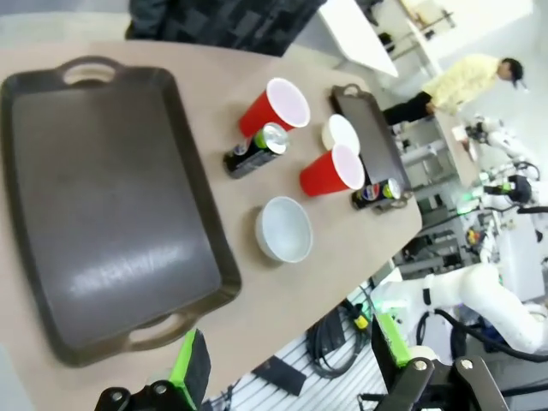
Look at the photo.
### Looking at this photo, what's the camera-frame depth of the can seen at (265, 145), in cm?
44.4

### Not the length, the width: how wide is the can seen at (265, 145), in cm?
4.7

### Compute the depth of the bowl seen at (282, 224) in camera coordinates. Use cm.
54.0

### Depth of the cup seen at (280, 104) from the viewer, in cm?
50.9

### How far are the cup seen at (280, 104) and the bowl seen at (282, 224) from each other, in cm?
20.7

